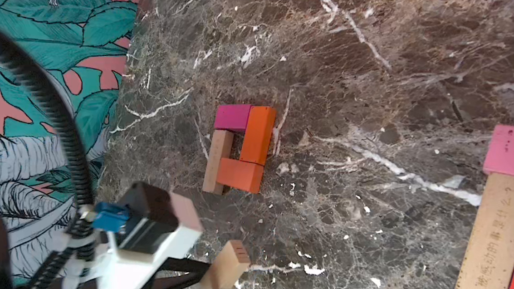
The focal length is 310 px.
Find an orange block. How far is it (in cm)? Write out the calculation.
Location: (261, 115)
Opposite edges: (252, 162), (264, 107)
Span in the image = √((264 - 252)² + (162 - 107)²) = 56 px
True span ≈ 5.9 cm
Distance = focal length × true span / span in the image = 310 × 5.9 / 56 = 32.7 cm
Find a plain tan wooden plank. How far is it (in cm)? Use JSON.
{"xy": [510, 193], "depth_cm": 18.7}
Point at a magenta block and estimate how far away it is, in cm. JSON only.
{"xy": [232, 117], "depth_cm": 37.4}
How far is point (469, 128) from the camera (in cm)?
21.9
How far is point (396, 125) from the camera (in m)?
0.26
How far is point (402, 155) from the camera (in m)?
0.25
